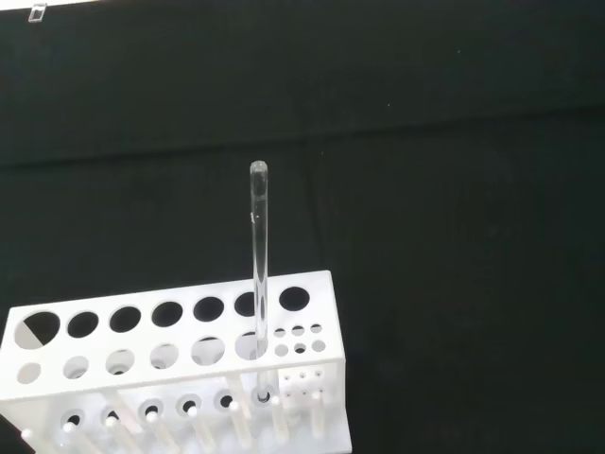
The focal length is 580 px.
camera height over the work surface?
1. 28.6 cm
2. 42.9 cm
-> 2
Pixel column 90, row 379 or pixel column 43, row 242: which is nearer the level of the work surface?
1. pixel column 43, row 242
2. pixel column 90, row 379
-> 1
